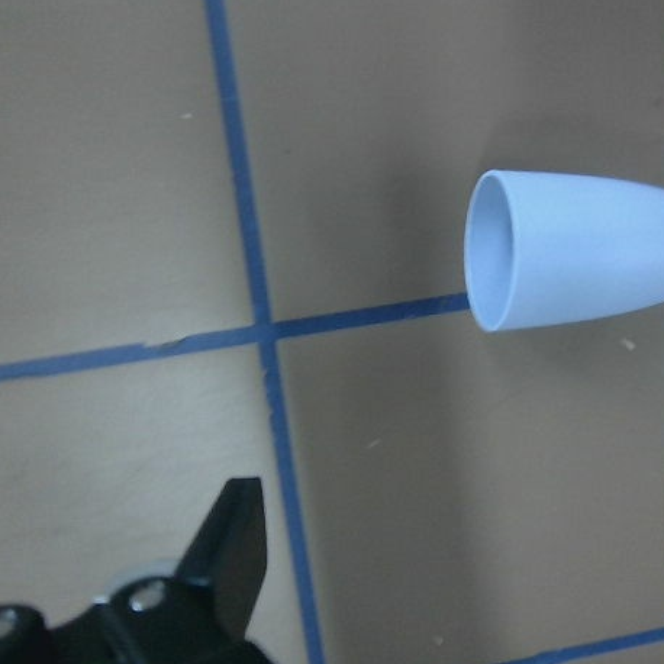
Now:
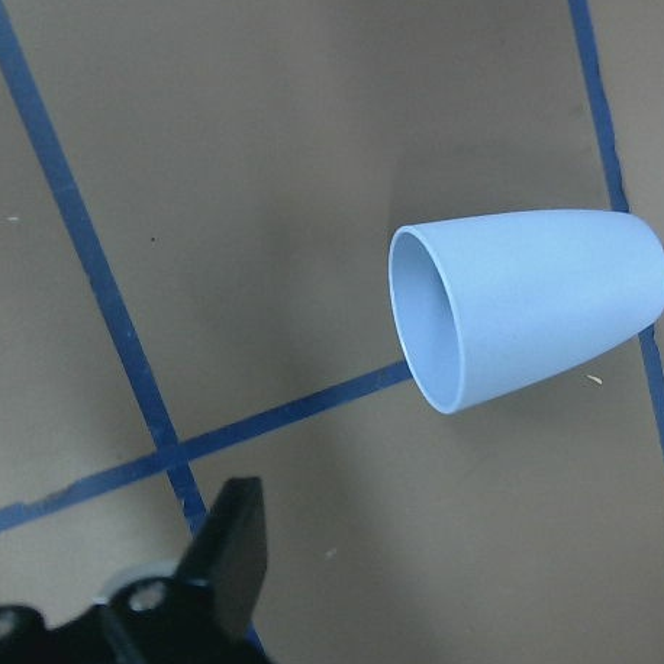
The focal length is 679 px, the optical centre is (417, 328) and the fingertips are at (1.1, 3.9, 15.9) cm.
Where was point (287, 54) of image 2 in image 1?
[424, 17]
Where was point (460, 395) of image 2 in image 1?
[504, 317]
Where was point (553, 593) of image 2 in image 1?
[555, 530]
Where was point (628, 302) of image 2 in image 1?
out of view
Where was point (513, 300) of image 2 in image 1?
[566, 243]
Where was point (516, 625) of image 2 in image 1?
[517, 551]
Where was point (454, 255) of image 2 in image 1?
[526, 200]
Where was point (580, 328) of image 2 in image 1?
[617, 279]
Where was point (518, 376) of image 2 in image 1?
[557, 313]
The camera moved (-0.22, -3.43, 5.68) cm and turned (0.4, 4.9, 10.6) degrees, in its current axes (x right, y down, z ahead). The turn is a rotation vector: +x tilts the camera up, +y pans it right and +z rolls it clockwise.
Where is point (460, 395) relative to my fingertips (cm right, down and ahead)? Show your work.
Match in image 1: (504, 317)
Lens distortion: small
With the camera's turn undone = (504, 317) rotated by (-0.4, -4.9, -10.6) degrees = (443, 311)
Disparity in y = 311 - 395 = -84 px
Pixels from centre = 311 - 328 = -17 px
Depth = (focal length * move down - pixels from centre * move ahead) / disparity = (679 * (-3.43) - (-17) * 5.68) / (-84) = (-2328.97 - (-96.56)) / (-84) = -2232.41 / (-84) = 26.6 cm
Right of the camera = (x - centre x) * depth / focal length = (460 - 417) * 26.6 / 679 = 1.7 cm
Down from the camera = (y - centre y) * depth / focal length = (395 - 328) * 26.6 / 679 = 2.6 cm
Offset = (right, down, depth) - fingertips = (1.7, 2.6, 26.6) - (1.1, 3.9, 15.9) = (0.6, -1.3, 10.7) cm
Between the fingers? no
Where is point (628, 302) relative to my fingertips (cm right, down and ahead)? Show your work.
Match in image 1: out of view, so can't triangulate
Depth ~ 27.6 cm
Right of the camera = (x - centre x) * depth / focal length = (628 - 417) * 27.6 / 679 = 8.6 cm
Down from the camera = (y - centre y) * depth / focal length = (302 - 328) * 27.6 / 679 = -1.1 cm
Offset = (right, down, depth) - fingertips = (8.6, -1.1, 27.6) - (1.1, 3.9, 15.9) = (7.5, -5.0, 11.7) cm
Between the fingers? no
